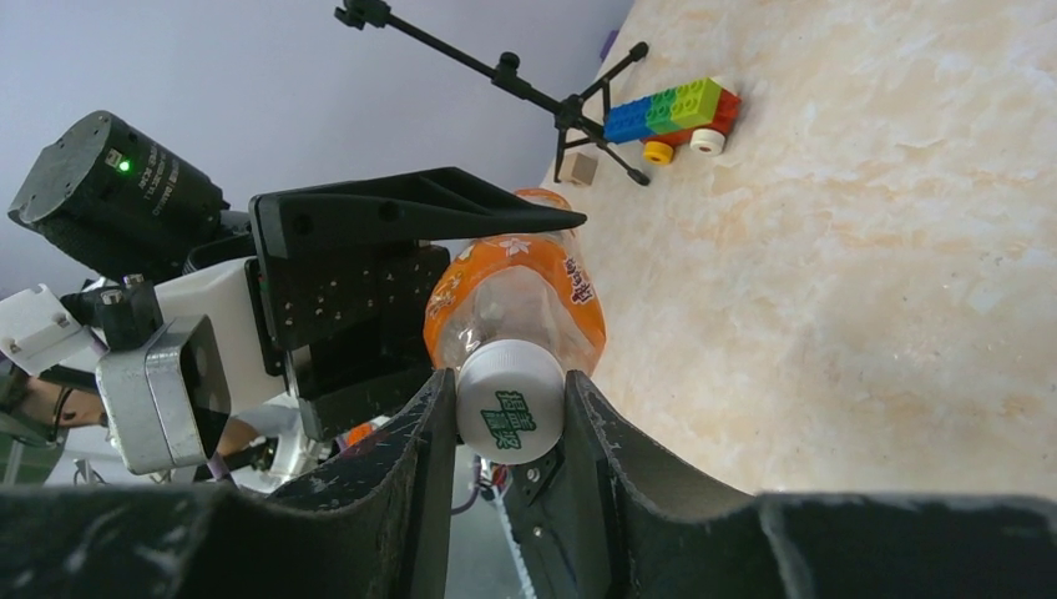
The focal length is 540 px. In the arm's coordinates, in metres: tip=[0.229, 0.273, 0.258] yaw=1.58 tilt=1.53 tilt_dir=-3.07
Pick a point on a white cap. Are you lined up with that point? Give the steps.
White cap: at (511, 377)
Where the gripper would land, going straight down: (930, 511)
Gap right in the picture ≈ 0.010 m (as if seen from straight overhead; perspective puts the point's pixel left of the landing spot)
Gap up in the picture ≈ -0.007 m (as if seen from straight overhead; perspective puts the point's pixel above the landing spot)
Picture right, in the arm's axes = (cos(yaw), sin(yaw)) = (cos(1.58), sin(1.58)) = (-0.009, 1.000)
Picture up, in the arm's axes = (-sin(yaw), cos(yaw)) = (-1.000, -0.009)
Move = gap right × picture right + gap up × picture up = 0.010 × (-0.009, 1.000) + (-0.007) × (-1.000, -0.009) = (0.007, 0.010) m
Target = tip + move = (0.229, 0.273) + (0.007, 0.010) = (0.236, 0.283) m
Distance to move = √(0.007² + 0.010²) = 0.012 m
Lined up (within 0.02 m)? 0.012 < 0.02, so yes
